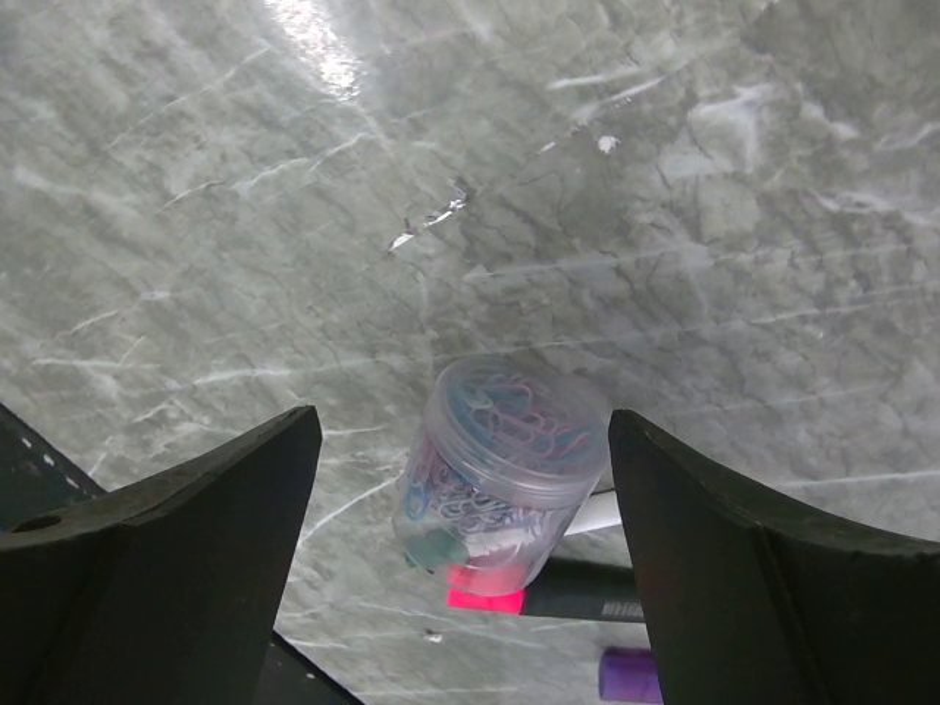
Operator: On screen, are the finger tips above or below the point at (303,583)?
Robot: above
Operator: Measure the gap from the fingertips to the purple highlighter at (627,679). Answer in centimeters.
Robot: roughly 19.9 cm
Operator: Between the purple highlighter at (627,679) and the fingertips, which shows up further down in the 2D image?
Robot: the purple highlighter at (627,679)
